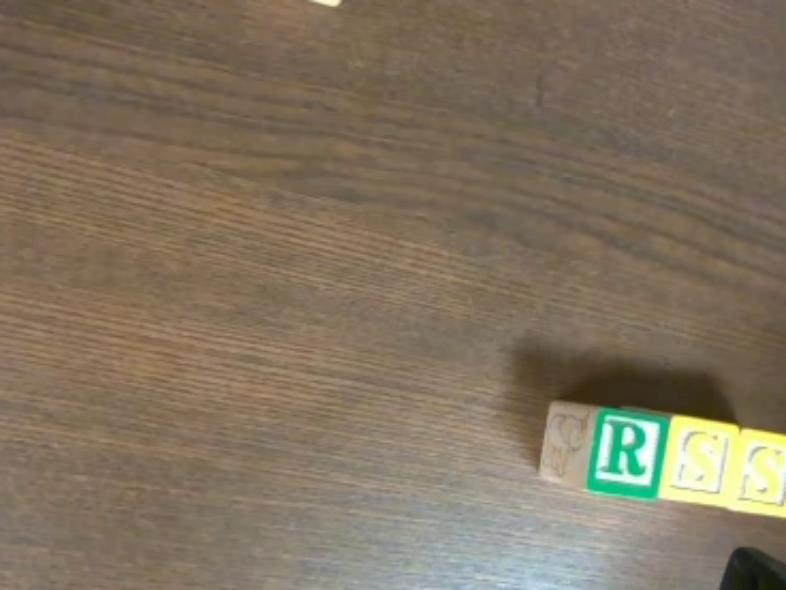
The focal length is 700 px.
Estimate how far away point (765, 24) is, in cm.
28.7
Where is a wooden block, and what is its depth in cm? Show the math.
Location: (769, 454)
Opposite edges: (759, 514), (771, 434)
Size in pixels = √((771 − 759)² + (514 − 434)²) = 81 px
Physical size ≈ 3.0 cm
Distance from the camera = focal length × physical size ÷ size in pixels = 700 × 3.0 ÷ 81 = 25.9 cm
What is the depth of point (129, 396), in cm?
23.2
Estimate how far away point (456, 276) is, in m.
0.258
